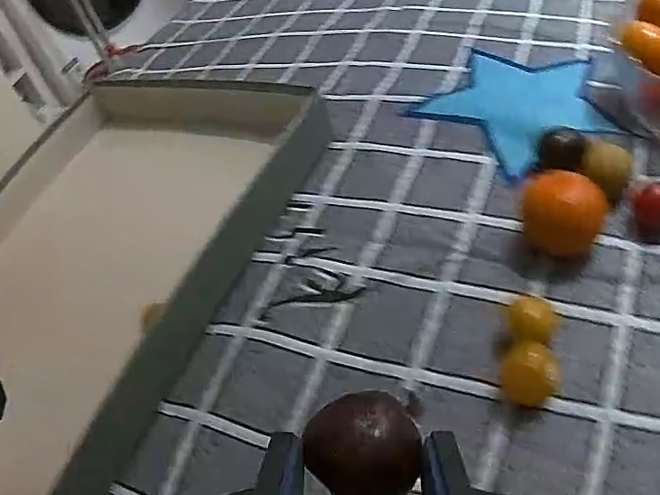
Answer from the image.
### Is the width of the dark purple fruit @ [360, 445] small enough for fingers that open to 5.7 centimeters?
a) No
b) Yes
b

### Given the dark purple fruit @ [360, 445], is the small yellow fruit @ [531, 368] left or right of it in the image?
a) right
b) left
a

### would the dark purple fruit @ [360, 445] travel farther from the camera or closer to it on its way to the small yellow fruit @ [531, 368]?
a) closer
b) farther
b

### Is the small yellow fruit @ [531, 368] too wide for the robot's fingers, which open to 0.91 centimeters?
a) Yes
b) No
a

